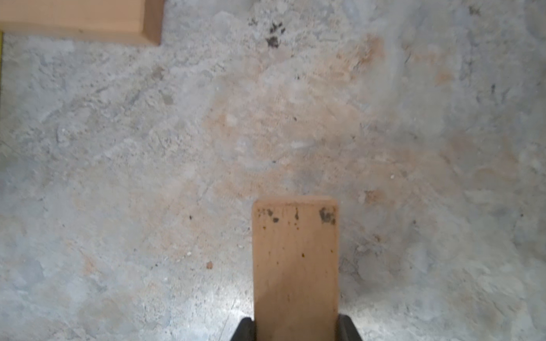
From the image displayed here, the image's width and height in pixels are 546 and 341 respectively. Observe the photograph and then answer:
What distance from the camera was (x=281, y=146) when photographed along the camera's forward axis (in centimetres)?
12.9

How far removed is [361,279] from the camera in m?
0.123

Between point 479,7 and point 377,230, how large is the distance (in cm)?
10.3

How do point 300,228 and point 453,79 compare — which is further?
point 453,79

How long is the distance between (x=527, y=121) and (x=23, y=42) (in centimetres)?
25.5

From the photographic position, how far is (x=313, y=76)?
125 mm

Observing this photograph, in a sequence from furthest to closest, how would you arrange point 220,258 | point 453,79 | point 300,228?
point 220,258 > point 453,79 > point 300,228

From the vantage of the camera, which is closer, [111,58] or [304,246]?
[304,246]

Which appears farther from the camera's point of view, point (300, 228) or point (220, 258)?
point (220, 258)

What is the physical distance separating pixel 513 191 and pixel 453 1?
0.083 metres

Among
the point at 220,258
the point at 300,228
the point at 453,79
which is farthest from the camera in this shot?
the point at 220,258

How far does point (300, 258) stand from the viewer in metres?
0.082

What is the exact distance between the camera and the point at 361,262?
12.3 cm

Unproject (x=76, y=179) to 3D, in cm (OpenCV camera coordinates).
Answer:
(-10.6, 0.5, 15.0)

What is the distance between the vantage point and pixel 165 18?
13.9 cm

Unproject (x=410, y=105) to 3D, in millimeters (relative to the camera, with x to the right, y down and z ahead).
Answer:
(63, -27, 117)

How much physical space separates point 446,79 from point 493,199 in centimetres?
5.5

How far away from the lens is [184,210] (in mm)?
139

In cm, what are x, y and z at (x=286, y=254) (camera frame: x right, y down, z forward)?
(0.5, 2.5, 8.3)

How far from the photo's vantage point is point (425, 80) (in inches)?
4.55

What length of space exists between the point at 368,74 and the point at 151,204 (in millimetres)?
124

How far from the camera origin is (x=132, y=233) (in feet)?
0.475

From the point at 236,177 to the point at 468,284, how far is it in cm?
11.9
